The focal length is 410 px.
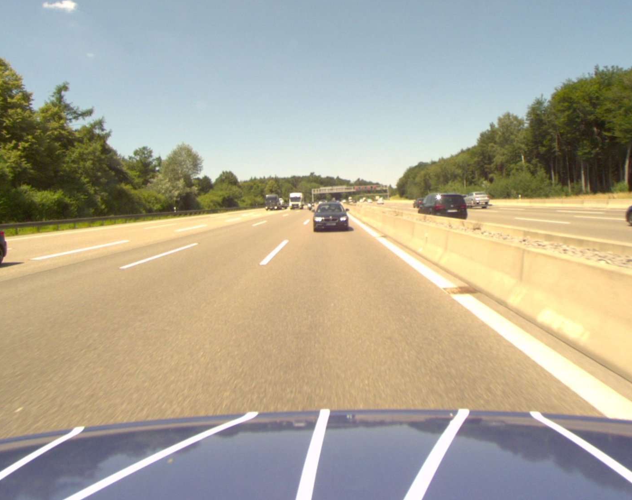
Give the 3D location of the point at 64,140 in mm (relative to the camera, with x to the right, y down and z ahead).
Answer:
(-35238, -15558, 56936)

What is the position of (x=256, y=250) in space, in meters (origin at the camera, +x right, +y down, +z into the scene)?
(-2.04, -0.05, 14.29)

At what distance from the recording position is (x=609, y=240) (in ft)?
42.9

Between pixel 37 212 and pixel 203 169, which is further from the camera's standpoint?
pixel 203 169

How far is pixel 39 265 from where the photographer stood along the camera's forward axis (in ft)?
40.8

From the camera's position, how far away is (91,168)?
4458 cm

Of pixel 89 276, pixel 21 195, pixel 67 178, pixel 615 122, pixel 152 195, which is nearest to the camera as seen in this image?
pixel 89 276

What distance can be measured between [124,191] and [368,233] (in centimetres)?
3906

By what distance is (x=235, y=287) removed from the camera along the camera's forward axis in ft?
27.1

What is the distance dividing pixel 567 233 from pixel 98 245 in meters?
19.3

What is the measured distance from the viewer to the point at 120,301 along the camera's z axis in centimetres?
750

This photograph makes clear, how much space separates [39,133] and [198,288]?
126ft

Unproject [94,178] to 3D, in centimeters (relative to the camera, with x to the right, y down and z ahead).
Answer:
(-2363, -773, 4378)

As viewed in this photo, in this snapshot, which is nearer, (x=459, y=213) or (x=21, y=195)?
(x=459, y=213)

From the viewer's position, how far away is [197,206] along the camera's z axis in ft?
236

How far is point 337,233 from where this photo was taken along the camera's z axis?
19.6 meters

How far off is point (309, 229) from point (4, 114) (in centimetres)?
3282

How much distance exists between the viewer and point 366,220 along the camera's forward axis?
2719 cm

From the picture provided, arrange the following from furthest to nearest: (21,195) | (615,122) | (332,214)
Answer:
(615,122)
(21,195)
(332,214)

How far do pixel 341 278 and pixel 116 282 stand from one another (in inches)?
197

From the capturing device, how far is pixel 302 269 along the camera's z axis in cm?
1011

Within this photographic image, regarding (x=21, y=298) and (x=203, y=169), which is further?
(x=203, y=169)

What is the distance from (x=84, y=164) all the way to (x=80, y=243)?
95.5ft
